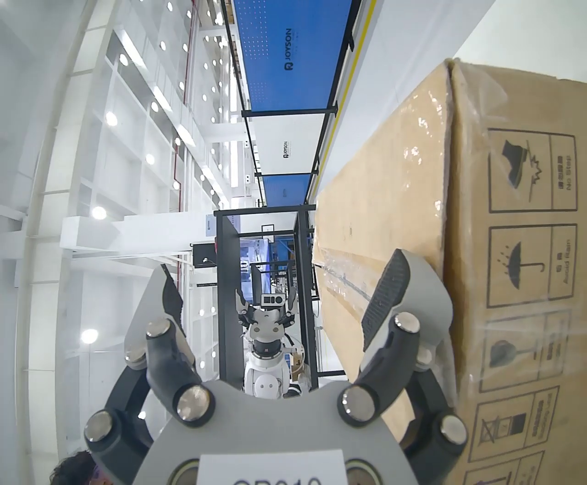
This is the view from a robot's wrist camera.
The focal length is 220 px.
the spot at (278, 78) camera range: 76.6 inches
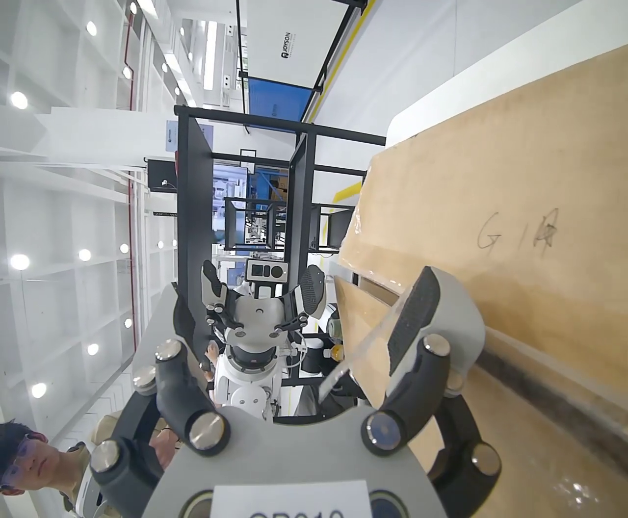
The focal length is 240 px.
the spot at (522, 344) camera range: 3.6 inches
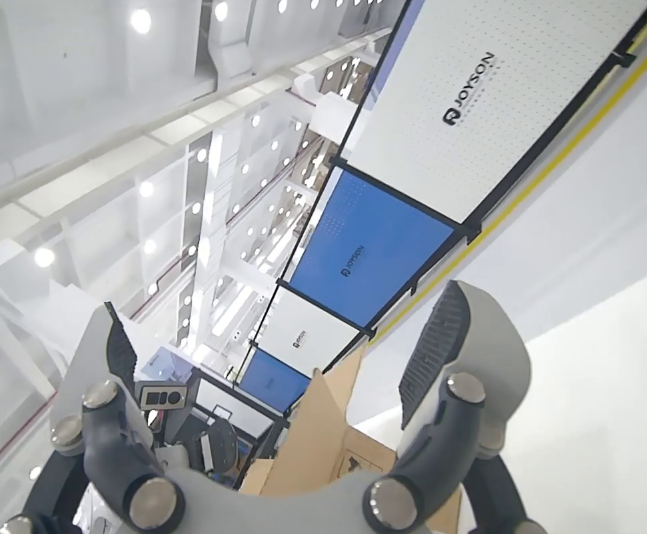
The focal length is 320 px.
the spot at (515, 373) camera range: 3.2 inches
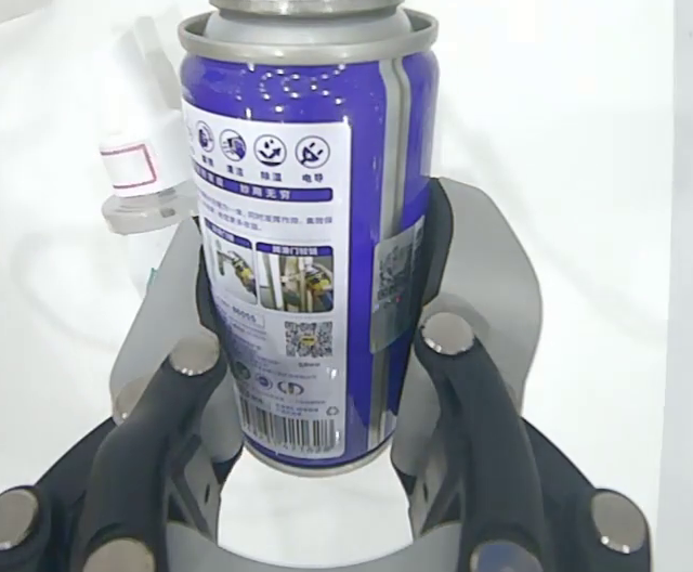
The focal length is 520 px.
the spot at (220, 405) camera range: 3.4 inches
